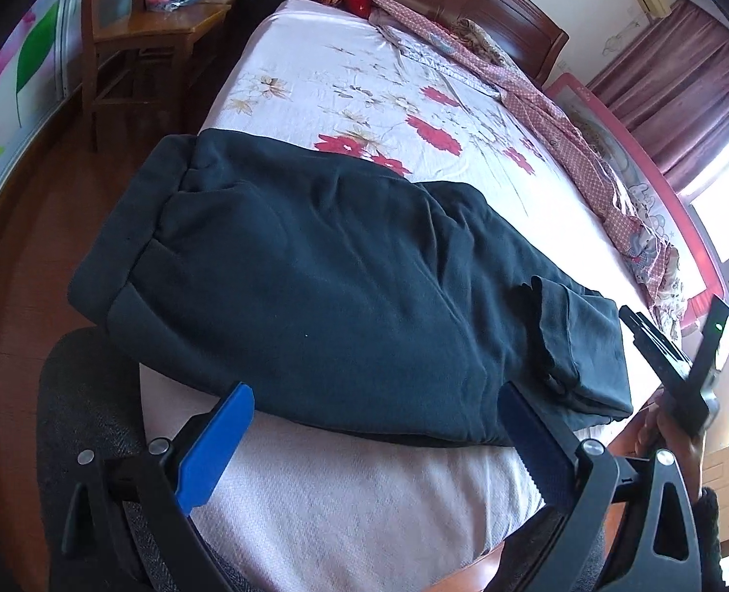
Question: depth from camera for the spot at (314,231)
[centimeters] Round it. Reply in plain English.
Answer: Looking through the camera, the spot at (314,231) is about 19 cm away.

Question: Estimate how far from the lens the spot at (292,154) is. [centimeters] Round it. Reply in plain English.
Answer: The depth of the spot at (292,154) is 21 cm.

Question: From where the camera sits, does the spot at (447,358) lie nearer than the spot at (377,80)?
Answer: yep

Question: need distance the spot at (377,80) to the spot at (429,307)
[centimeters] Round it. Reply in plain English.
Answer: Measured in 3D, the distance from the spot at (377,80) to the spot at (429,307) is 46 cm.

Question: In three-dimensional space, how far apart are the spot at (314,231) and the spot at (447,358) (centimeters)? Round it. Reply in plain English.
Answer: The straight-line distance between the spot at (314,231) and the spot at (447,358) is 12 cm.

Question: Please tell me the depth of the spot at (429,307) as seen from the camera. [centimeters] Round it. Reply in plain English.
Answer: The depth of the spot at (429,307) is 21 cm.

